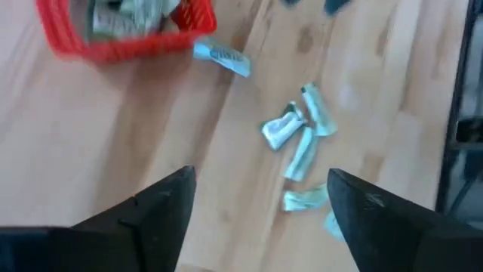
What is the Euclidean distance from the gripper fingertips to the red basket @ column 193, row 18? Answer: 169 millimeters
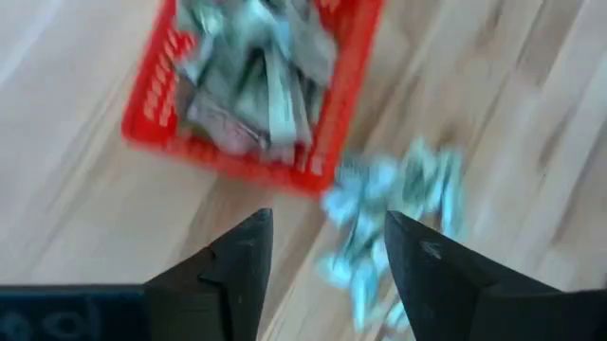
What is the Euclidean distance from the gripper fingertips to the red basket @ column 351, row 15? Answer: 166 millimeters
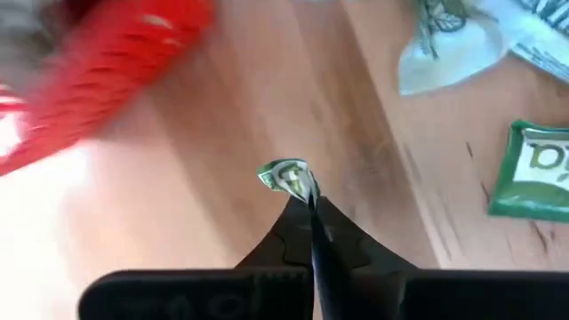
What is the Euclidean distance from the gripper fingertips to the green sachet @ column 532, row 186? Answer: 78 millimeters
